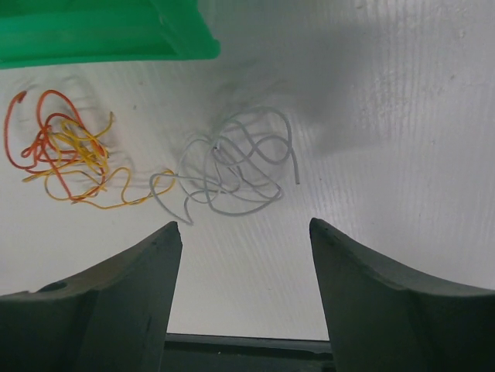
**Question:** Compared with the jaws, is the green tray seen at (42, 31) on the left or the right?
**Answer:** Left.

